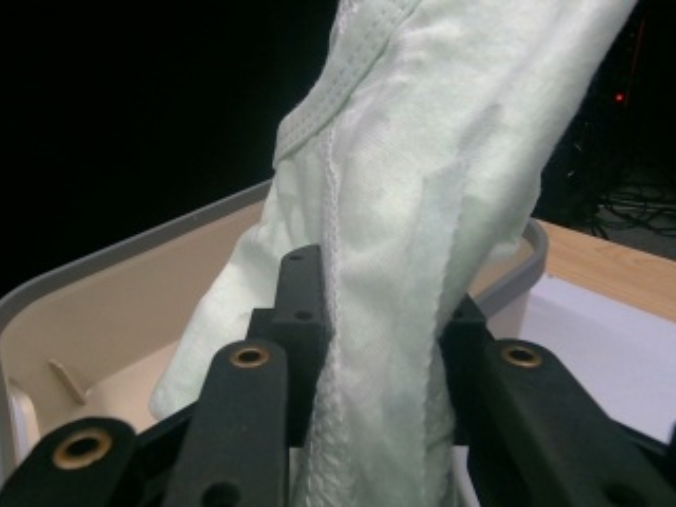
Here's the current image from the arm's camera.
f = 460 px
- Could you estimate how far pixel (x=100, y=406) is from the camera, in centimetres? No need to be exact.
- Approximately 29 centimetres.
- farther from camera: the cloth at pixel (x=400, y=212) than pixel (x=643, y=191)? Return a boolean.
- false
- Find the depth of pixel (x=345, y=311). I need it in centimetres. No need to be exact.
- Maybe 8 centimetres.
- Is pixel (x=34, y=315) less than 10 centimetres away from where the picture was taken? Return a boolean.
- false
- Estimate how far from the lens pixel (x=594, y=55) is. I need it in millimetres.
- Looks like 70 millimetres.
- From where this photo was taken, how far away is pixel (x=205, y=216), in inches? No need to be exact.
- The camera is 12 inches from pixel (x=205, y=216).
